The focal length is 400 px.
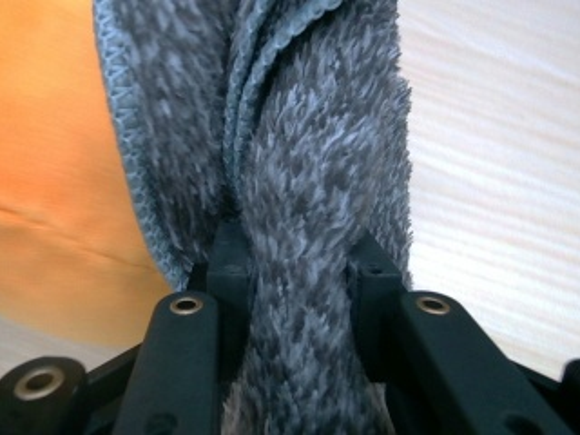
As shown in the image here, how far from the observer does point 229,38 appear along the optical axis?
3.42 inches

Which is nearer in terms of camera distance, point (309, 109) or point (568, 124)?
point (309, 109)

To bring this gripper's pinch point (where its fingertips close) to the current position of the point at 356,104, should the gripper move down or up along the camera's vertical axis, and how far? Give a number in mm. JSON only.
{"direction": "up", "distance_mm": 30}

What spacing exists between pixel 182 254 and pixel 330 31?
0.063 m

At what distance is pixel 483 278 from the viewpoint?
20.6cm

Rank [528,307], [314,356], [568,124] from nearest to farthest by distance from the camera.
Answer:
[314,356] → [528,307] → [568,124]

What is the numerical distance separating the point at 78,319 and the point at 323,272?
0.087 meters

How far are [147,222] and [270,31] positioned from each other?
0.052m

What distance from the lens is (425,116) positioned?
25.2 cm

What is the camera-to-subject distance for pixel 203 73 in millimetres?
86

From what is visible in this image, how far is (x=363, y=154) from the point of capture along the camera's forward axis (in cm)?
8.3

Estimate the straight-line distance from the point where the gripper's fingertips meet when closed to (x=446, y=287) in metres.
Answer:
0.119

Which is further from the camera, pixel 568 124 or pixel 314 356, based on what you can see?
pixel 568 124

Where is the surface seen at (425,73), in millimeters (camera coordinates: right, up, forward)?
(89, 96, 272)

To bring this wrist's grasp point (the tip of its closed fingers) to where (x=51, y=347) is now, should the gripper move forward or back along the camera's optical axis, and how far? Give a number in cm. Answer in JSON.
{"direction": "forward", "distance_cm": 3.7}

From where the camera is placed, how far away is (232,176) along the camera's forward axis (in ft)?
0.304

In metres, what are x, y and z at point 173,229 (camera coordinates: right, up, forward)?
(-0.029, -0.003, 0.096)

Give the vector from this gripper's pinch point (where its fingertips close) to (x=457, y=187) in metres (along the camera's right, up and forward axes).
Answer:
(0.095, 0.023, 0.118)

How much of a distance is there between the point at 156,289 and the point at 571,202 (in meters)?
0.240

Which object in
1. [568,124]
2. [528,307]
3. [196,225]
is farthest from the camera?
[568,124]

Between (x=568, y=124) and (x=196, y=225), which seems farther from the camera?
(x=568, y=124)

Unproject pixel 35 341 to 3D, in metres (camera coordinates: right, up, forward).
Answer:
(-0.103, -0.050, 0.150)

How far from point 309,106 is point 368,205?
2.5cm

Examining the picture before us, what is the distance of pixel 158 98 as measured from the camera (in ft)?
0.276

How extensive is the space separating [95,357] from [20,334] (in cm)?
3.2

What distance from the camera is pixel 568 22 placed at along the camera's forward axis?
0.335 m

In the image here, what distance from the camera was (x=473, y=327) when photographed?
0.221 feet
